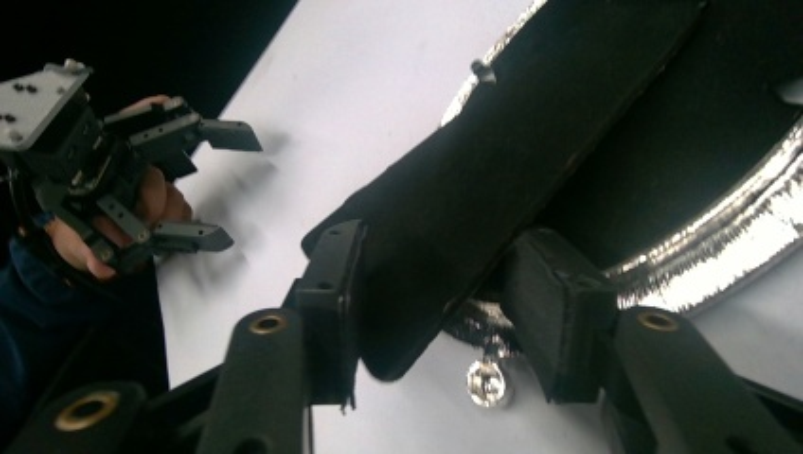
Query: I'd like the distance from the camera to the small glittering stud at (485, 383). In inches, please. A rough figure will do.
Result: 5 inches
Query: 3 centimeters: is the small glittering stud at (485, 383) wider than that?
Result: no
